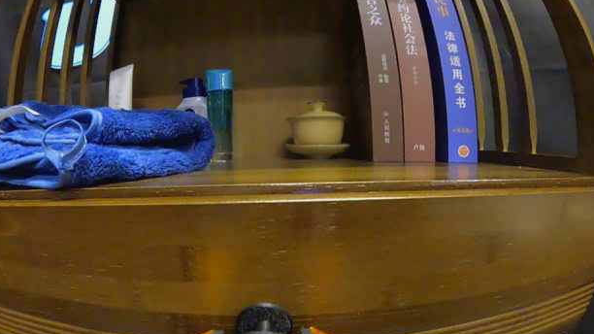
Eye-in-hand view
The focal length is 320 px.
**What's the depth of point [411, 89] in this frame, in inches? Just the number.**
13.0

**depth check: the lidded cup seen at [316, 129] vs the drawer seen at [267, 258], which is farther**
lidded cup

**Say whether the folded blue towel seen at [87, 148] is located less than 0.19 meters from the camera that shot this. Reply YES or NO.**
YES

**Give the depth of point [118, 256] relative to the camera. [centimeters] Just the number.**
12.9

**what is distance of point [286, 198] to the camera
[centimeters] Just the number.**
13.6

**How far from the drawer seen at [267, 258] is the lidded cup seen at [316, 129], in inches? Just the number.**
11.3

